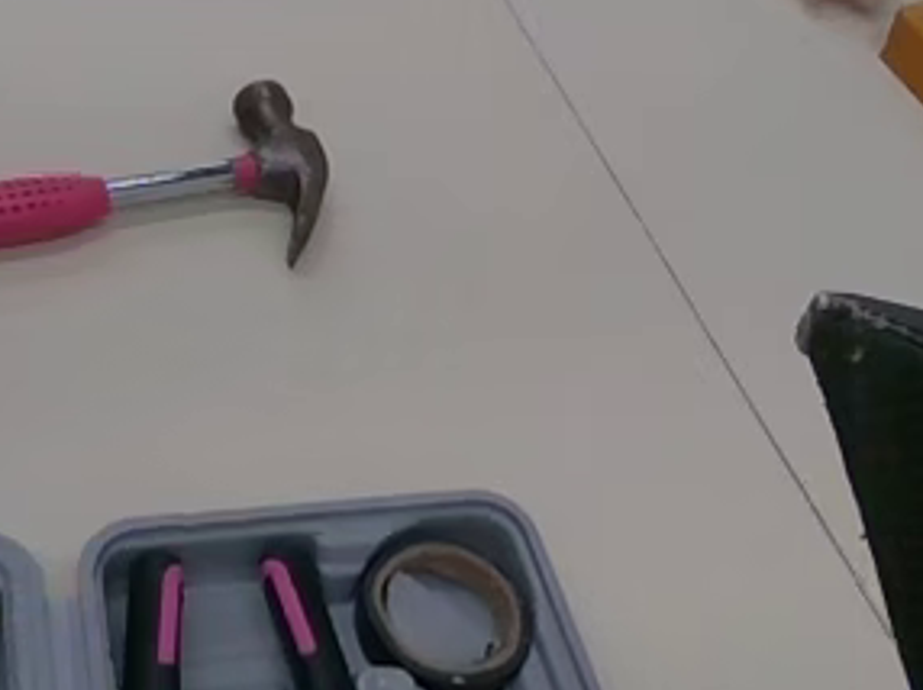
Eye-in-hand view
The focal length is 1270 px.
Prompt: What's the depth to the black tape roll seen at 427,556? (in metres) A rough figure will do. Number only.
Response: 0.32

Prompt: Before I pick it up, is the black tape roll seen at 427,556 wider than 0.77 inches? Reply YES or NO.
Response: YES.

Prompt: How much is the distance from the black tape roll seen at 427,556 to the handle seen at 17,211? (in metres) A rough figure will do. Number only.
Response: 0.16

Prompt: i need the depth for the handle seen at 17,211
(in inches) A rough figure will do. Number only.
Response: 15

